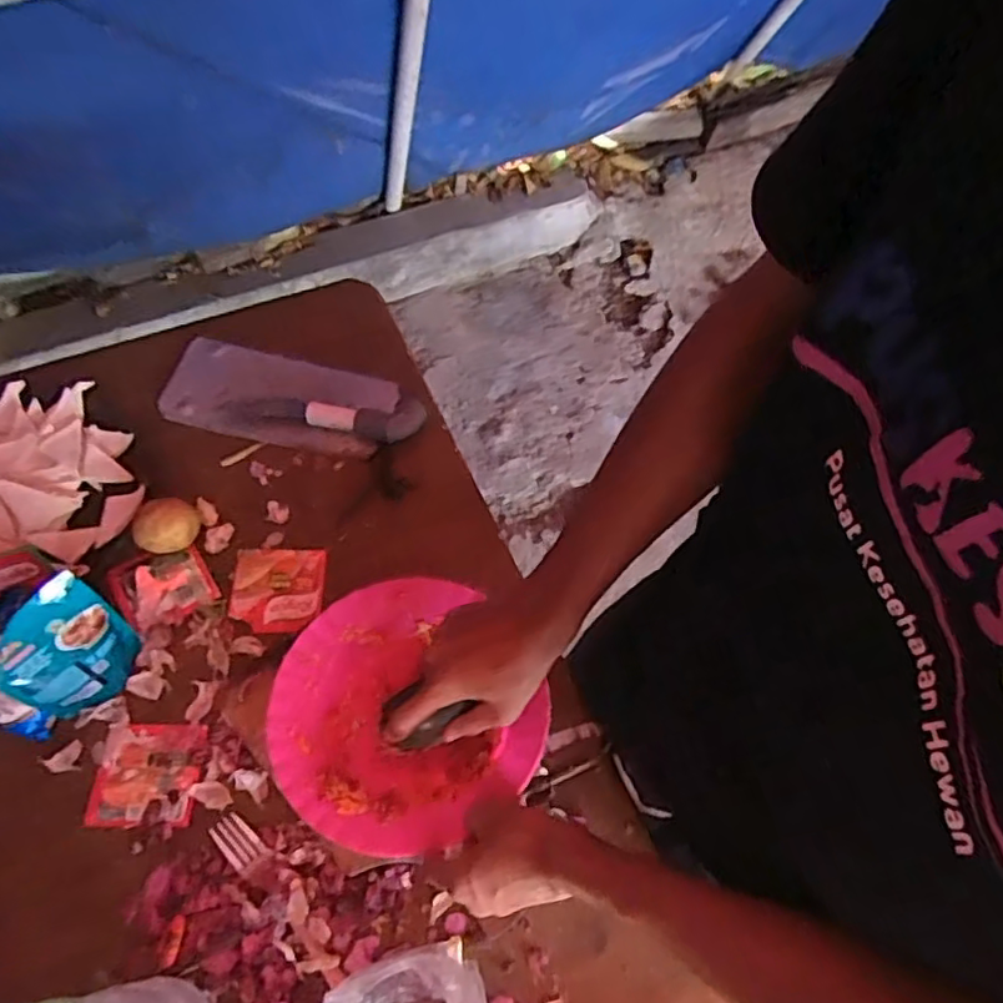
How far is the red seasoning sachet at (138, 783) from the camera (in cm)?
57.1
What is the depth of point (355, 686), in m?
0.568
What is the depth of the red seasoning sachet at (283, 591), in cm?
64.4
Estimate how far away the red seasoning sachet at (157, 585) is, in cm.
63.9
